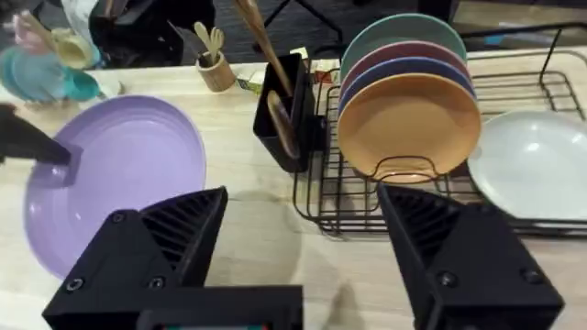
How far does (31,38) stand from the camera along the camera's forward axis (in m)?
0.622

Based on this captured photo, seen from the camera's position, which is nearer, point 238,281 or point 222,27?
point 238,281

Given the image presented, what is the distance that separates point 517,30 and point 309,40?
1.785 metres

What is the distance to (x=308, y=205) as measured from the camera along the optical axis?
46.6 cm

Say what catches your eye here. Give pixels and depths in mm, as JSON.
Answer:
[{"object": "white dish", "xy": [532, 159], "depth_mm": 453}, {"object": "rack", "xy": [550, 225], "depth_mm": 402}, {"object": "dark utensil holder", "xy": [285, 120], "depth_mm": 302}, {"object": "orange-tan plate", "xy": [408, 124], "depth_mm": 440}]

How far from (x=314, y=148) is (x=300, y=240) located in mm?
142

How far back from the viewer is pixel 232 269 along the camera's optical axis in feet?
1.578

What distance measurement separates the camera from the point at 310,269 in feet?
1.500

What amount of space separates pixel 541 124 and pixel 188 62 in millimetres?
1850

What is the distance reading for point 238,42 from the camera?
2342 millimetres

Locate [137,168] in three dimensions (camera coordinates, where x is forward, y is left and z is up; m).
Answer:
(0.319, 0.153, -0.007)

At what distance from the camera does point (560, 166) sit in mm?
439

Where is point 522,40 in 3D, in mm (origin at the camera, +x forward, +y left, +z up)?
(1680, -1129, 602)

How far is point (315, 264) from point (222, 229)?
156 millimetres

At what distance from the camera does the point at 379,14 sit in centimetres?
217.3

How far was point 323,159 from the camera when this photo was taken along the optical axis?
1.750 ft

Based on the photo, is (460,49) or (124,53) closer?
(460,49)

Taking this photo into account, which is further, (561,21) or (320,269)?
(561,21)
